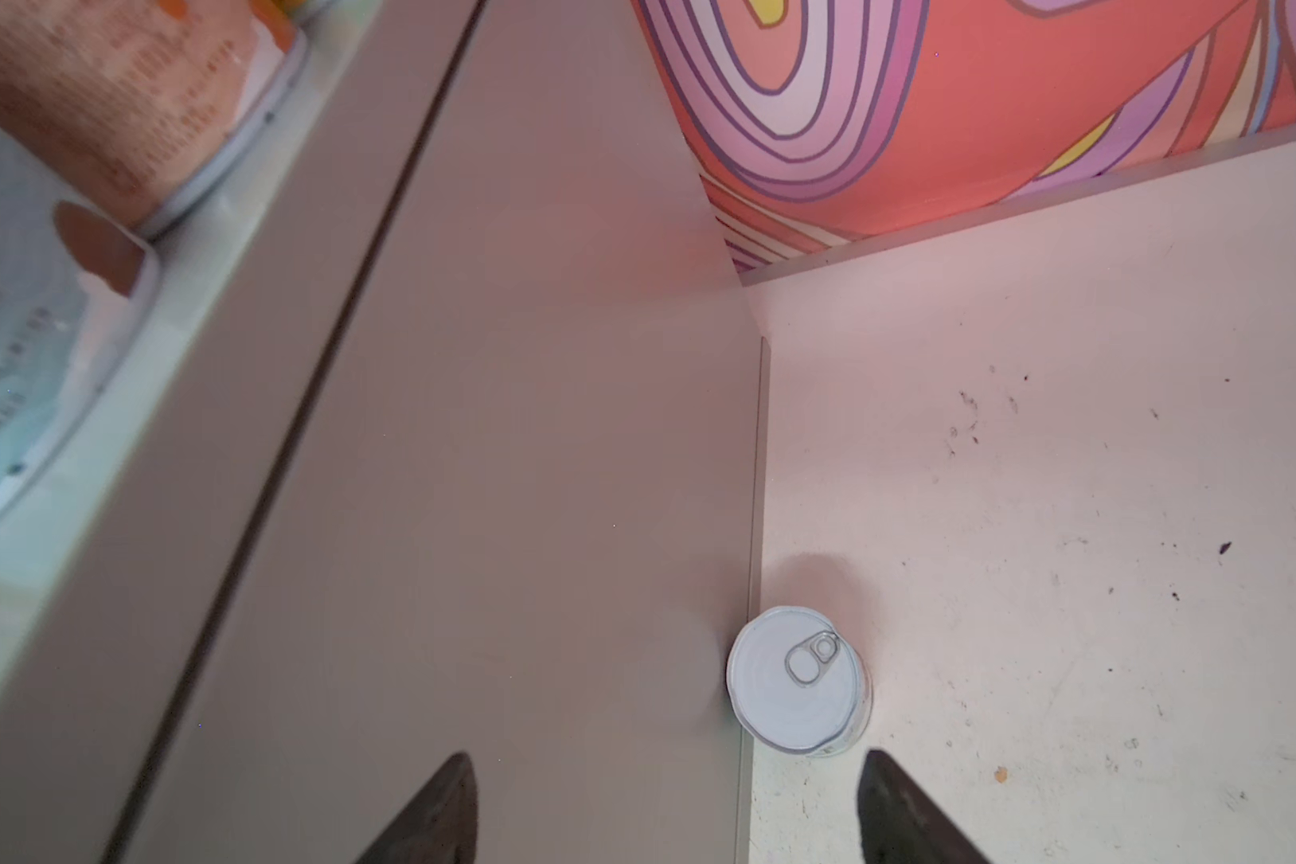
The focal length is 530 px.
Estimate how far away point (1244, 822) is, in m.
0.25
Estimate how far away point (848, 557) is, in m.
0.38
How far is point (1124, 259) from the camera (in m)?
0.38
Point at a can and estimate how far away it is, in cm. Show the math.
Location: (797, 678)
Endpoints: (747, 729), (848, 643)
Size in pixels = √((848 − 747)² + (729 − 643)²) = 133 px
True size ≈ 7.3 cm
Depth = focal length × true size / size in pixels = 530 × 7.3 / 133 = 29.1 cm
